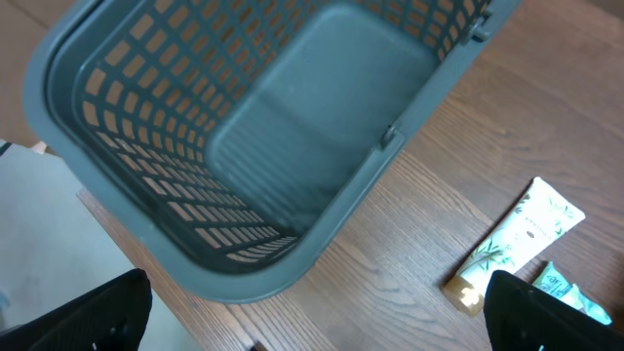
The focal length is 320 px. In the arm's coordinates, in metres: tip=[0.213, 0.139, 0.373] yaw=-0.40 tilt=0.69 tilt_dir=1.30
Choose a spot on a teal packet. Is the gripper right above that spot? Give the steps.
Teal packet: at (551, 282)
Going straight down, the gripper lands at: (341, 258)
Offset right in the picture ≈ 0.268 m
Offset up in the picture ≈ -0.028 m
Picture right, in the arm's axes = (cos(yaw), sin(yaw)) = (cos(-0.40), sin(-0.40)) = (0.921, -0.389)
Picture up, in the arm's axes = (-sin(yaw), cos(yaw)) = (0.389, 0.921)
Move = offset right * picture right + offset up * picture up = 0.268 * (0.921, -0.389) + (-0.028) * (0.389, 0.921) = (0.236, -0.130) m
Goal = tip + move = (0.213, 0.139) + (0.236, -0.130) = (0.449, 0.009) m
Distance to move = sqrt(0.236^2 + (-0.130)^2) = 0.269 m
Lined up (within 0.02 m)? 0.269 >= 0.02, so no
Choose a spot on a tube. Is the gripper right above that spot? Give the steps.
Tube: at (544, 215)
Going straight down, the gripper lands at: (341, 258)
Offset right in the picture ≈ 0.272 m
Offset up in the picture ≈ 0.057 m
Picture right, in the arm's axes = (cos(yaw), sin(yaw)) = (cos(-0.40), sin(-0.40)) = (0.921, -0.389)
Picture up, in the arm's axes = (-sin(yaw), cos(yaw)) = (0.389, 0.921)
Move = offset right * picture right + offset up * picture up = 0.272 * (0.921, -0.389) + 0.057 * (0.389, 0.921) = (0.273, -0.053) m
Goal = tip + move = (0.213, 0.139) + (0.273, -0.053) = (0.486, 0.086) m
Distance to move = sqrt(0.273^2 + (-0.053)^2) = 0.278 m
Lined up (within 0.02 m)? 0.278 >= 0.02, so no
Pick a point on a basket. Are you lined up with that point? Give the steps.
Basket: at (228, 112)
Going straight down, the gripper lands at: (341, 258)
Offset right in the picture ≈ -0.174 m
Offset up in the picture ≈ 0.223 m
Picture right, in the arm's axes = (cos(yaw), sin(yaw)) = (cos(-0.40), sin(-0.40)) = (0.921, -0.389)
Picture up, in the arm's axes = (-sin(yaw), cos(yaw)) = (0.389, 0.921)
Move = offset right * picture right + offset up * picture up = -0.174 * (0.921, -0.389) + 0.223 * (0.389, 0.921) = (-0.074, 0.273) m
Goal = tip + move = (0.213, 0.139) + (-0.074, 0.273) = (0.139, 0.412) m
Distance to move = sqrt((-0.074)^2 + 0.273^2) = 0.283 m
Lined up (within 0.02 m)? 0.283 >= 0.02, so no
